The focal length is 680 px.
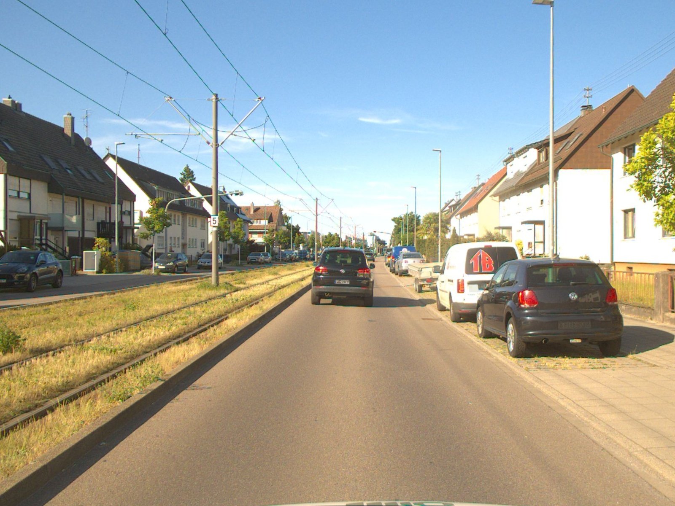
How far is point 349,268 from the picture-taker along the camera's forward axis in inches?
754

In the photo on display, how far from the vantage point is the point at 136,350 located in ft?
33.6

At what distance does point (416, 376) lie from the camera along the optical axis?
8.89m

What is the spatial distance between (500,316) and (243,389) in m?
5.18

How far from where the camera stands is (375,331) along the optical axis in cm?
1393

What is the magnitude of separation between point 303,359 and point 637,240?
2315cm

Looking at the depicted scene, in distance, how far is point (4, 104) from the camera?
5640 cm

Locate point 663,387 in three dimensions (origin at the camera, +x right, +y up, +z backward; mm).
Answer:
(3711, -1465, -7628)

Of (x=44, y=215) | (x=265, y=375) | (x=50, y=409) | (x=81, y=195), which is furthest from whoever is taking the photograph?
(x=81, y=195)

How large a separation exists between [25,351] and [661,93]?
2826 centimetres

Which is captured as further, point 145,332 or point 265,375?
point 145,332

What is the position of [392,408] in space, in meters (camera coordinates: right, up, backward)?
(0.56, -1.51, -6.94)

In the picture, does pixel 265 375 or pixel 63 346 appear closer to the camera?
pixel 265 375

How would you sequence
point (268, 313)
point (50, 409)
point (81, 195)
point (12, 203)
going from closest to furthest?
point (50, 409) < point (268, 313) < point (12, 203) < point (81, 195)

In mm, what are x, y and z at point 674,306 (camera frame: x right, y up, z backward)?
(7283, -1103, -14444)

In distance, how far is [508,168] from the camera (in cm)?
5763

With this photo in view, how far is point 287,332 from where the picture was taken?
1335cm

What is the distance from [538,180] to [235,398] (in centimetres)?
4106

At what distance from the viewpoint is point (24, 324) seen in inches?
557

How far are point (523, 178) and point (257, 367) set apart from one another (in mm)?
43011

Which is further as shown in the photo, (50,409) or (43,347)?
(43,347)

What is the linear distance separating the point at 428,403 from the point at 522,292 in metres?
3.50

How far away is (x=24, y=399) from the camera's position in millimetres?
7054
